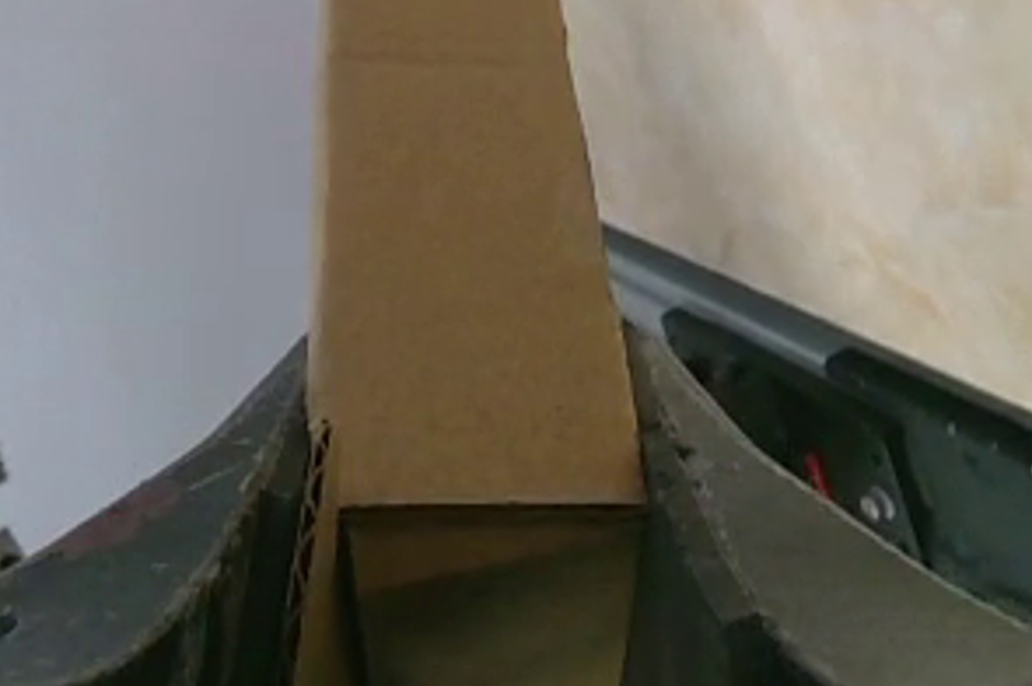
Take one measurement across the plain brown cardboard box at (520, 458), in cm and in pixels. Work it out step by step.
Actual size ≈ 2.5 cm
Endpoints: (326, 448), (637, 465)
Size in pixels = √((637 − 326)² + (465 − 448)²) = 311 px
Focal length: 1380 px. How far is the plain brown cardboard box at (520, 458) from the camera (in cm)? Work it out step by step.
Depth = focal length × actual size / size in pixels = 1380 × 2.5 / 311 = 11.1 cm
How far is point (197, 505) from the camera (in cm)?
9.2
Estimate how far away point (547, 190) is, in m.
0.13
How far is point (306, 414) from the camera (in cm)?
11.3
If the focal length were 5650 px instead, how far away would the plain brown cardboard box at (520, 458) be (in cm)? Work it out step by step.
Depth = focal length × actual size / size in pixels = 5650 × 2.5 / 311 = 45.4 cm
